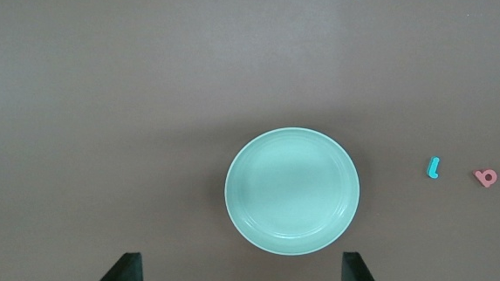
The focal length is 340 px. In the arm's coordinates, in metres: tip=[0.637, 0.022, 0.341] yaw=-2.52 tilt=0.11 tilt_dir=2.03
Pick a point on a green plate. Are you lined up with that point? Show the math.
Green plate: pixel (291, 185)
Going straight down, the gripper lands at: (261, 128)
Offset right in the image ≈ 0.044 m
Offset up in the image ≈ -0.088 m
Image right, in the arm's axes = (cos(yaw), sin(yaw)) = (cos(-2.52), sin(-2.52)) = (-0.813, -0.582)
Image up, in the arm's axes = (-sin(yaw), cos(yaw)) = (0.582, -0.813)
Move = offset right × image right + offset up × image up = 0.044 × (-0.813, -0.582) + (-0.088) × (0.582, -0.813) = (-0.087, 0.046) m
New position = tip + move = (0.637, 0.022) + (-0.087, 0.046) = (0.550, 0.068) m
Length of the move = √((-0.087)² + 0.046²) = 0.098 m
Lined up (within 0.02 m)? 0.098 ≥ 0.02, so no
